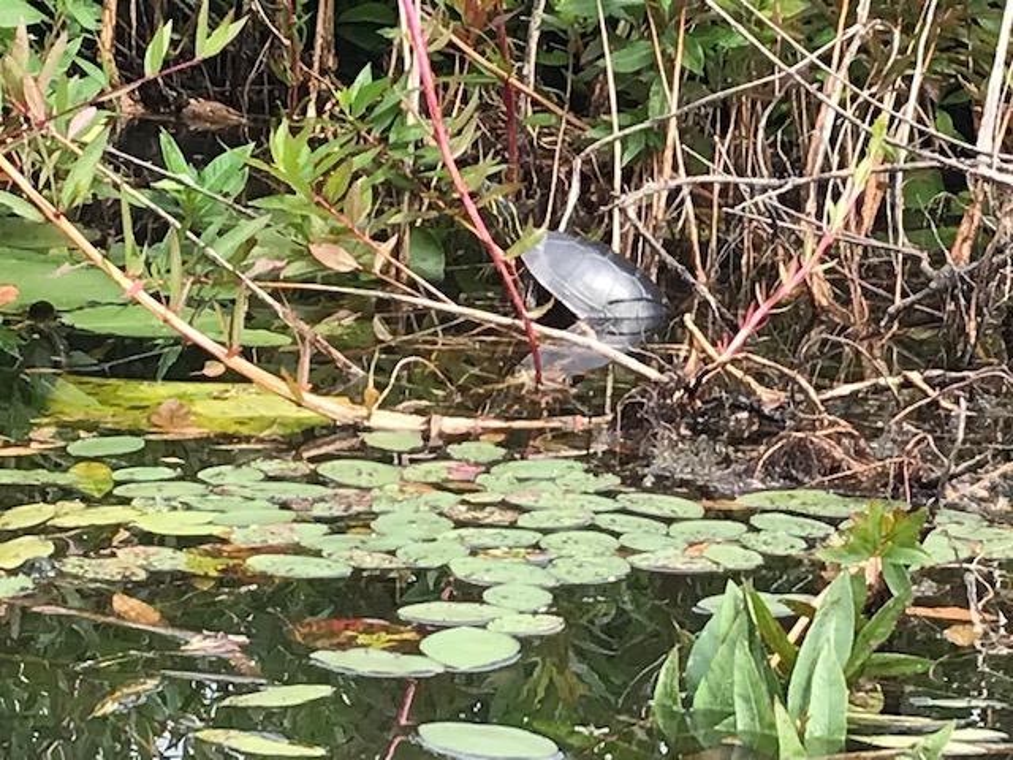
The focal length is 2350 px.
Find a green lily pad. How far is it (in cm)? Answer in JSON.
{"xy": [377, 664], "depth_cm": 164.7}
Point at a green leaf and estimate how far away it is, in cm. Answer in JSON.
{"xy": [822, 634], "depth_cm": 159.3}
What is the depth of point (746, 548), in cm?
193.8
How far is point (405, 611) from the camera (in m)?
1.76
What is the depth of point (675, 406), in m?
2.33
